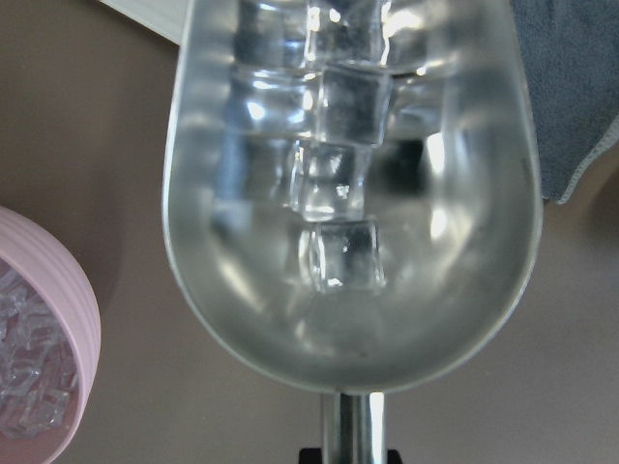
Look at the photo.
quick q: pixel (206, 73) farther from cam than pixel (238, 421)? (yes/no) No
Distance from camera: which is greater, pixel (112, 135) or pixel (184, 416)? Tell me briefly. It would be pixel (184, 416).
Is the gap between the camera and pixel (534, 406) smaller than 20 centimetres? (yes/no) No
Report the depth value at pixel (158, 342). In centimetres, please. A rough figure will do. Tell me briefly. That's 36 centimetres.
